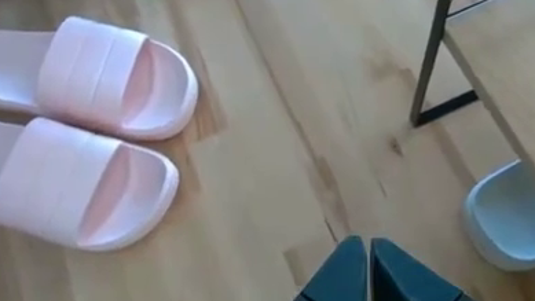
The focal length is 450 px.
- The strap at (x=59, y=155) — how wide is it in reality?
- 7.0 cm wide.
